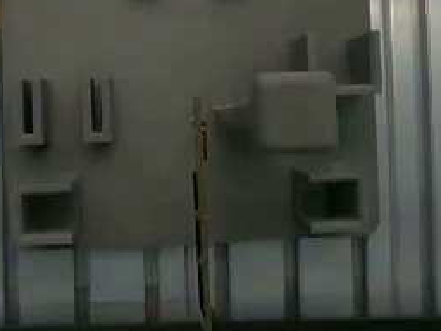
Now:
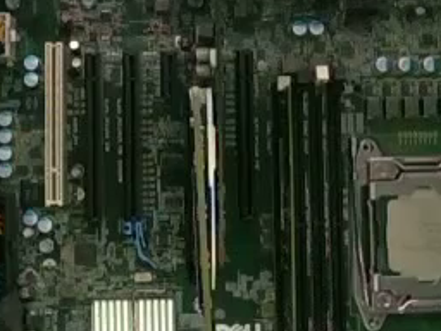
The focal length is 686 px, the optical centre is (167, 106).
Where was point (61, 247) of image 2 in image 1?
out of view
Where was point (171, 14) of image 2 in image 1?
out of view
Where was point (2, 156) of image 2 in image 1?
out of view
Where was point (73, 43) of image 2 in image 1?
out of view
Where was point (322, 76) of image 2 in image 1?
out of view
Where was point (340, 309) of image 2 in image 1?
out of view
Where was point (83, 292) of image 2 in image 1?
out of view
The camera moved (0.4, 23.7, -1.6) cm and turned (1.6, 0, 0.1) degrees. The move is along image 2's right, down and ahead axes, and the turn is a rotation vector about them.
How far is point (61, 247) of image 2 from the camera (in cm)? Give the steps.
Same point in image 1: out of view, so can't triangulate
Estimated depth ≈ 36.7 cm
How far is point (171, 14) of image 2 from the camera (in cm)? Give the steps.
Same point in image 1: out of view, so can't triangulate
Estimated depth ≈ 37.7 cm
